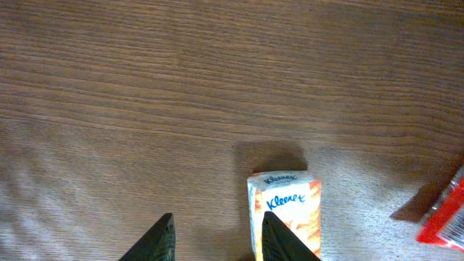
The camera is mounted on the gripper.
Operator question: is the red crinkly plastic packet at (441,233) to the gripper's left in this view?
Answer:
no
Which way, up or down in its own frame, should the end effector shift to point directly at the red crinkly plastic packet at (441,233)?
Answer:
down
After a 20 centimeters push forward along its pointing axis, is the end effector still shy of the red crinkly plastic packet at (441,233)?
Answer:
no
